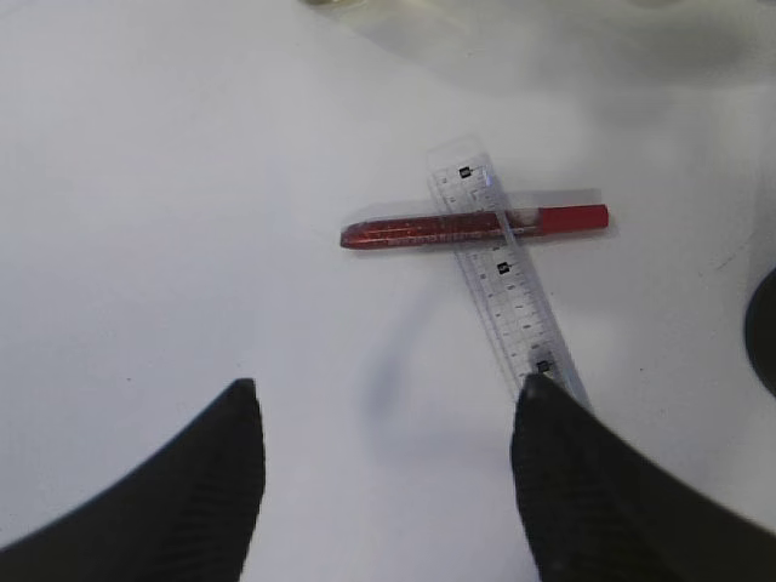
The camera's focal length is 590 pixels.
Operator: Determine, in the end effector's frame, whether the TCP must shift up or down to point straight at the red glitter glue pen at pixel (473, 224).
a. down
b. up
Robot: a
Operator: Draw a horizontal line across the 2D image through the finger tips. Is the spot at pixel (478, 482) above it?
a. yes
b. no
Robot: b
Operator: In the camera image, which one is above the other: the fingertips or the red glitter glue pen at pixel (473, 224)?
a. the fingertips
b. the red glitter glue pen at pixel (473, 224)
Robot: b
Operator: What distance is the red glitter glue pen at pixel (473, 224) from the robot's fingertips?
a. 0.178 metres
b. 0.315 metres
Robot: a
